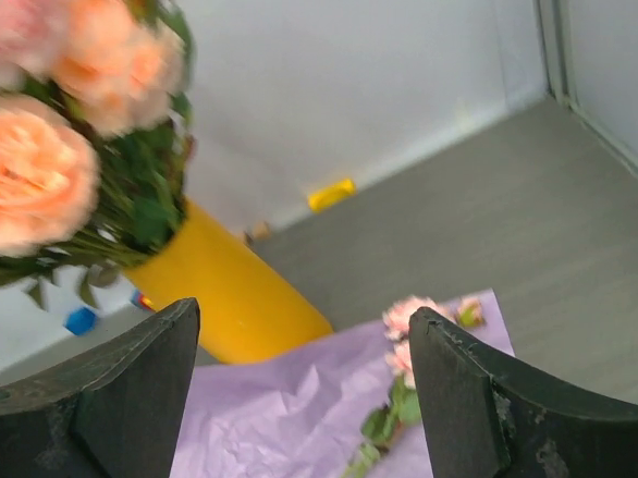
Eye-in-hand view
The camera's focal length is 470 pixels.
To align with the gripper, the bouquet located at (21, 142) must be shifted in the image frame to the right.
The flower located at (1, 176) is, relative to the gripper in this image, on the left.
